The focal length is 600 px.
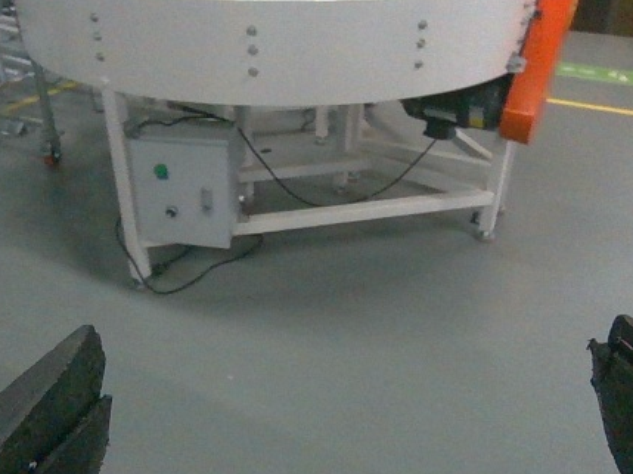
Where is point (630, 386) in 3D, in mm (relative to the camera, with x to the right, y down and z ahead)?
(49, 23, 94)

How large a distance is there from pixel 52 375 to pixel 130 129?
1514 mm

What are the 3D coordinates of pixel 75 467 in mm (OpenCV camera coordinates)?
(-35, 33, 86)

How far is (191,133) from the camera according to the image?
148.8 cm

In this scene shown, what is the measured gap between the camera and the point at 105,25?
1300mm

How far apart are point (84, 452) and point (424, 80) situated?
1377mm

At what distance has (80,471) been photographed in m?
0.088

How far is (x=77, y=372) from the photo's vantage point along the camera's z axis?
0.285ft

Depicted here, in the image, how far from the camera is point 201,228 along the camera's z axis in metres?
1.583

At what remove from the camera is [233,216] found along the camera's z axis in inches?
63.50

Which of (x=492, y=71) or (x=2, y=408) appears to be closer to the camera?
(x=2, y=408)

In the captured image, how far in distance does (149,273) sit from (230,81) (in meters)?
0.682

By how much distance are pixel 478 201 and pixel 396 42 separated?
2.488 ft

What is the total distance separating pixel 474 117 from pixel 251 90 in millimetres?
678

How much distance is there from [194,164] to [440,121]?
71.9 centimetres

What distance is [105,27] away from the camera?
130.2 cm

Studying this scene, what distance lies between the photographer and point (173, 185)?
152.1cm

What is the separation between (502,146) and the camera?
5.902ft

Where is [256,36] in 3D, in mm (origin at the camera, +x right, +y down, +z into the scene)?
(-128, -425, 1241)
